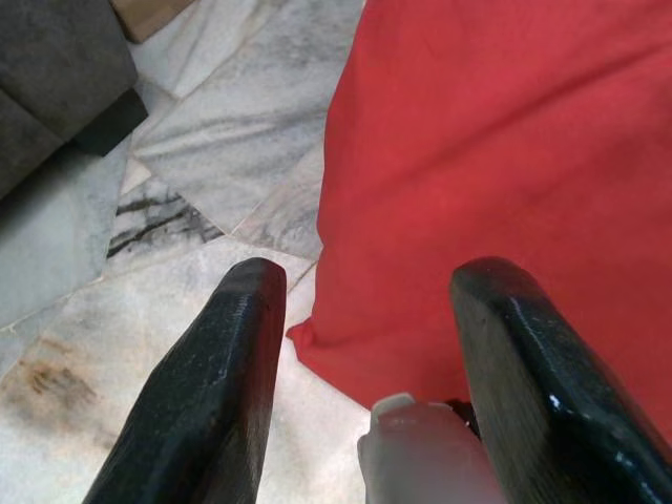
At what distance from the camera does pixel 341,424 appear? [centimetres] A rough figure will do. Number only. 54
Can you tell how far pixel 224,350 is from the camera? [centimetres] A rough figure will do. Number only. 6
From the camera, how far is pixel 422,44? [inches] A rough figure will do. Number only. 10
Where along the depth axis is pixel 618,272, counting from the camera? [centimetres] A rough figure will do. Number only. 23
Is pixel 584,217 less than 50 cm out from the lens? yes
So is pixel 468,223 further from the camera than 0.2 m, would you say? yes
